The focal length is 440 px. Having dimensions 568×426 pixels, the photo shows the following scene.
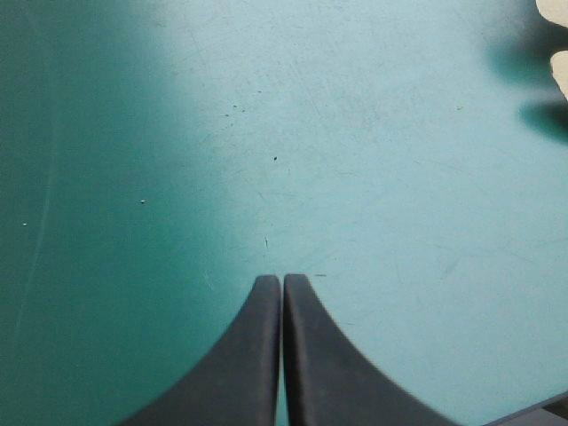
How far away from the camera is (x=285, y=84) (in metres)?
0.441

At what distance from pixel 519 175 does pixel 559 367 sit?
0.509 ft

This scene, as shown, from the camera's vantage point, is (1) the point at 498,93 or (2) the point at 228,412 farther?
(1) the point at 498,93

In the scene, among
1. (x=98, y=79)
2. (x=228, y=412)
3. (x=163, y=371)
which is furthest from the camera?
(x=98, y=79)

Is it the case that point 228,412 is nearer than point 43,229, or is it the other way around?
point 228,412

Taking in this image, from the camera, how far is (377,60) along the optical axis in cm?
45.2

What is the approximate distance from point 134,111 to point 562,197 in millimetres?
389

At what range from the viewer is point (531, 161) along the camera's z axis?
15.16 inches

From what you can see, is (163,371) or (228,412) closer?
(228,412)

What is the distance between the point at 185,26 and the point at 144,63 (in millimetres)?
66

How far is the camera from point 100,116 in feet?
1.406

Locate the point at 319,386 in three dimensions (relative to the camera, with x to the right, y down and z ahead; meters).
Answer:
(0.006, 0.030, 0.068)

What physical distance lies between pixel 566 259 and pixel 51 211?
0.418 metres

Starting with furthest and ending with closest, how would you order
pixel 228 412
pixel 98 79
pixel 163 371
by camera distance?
pixel 98 79 → pixel 163 371 → pixel 228 412

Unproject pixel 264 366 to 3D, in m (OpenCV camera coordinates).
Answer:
(-0.003, 0.030, 0.075)

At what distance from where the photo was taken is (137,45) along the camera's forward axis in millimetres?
474

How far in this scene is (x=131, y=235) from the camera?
365 mm

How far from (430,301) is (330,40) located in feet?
0.941

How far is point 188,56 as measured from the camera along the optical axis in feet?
1.523

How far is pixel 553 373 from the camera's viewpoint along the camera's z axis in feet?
0.987

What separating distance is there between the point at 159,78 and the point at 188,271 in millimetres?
212

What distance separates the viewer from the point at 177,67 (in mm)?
457

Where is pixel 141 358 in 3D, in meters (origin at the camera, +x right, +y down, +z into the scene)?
(-0.099, 0.120, 0.316)
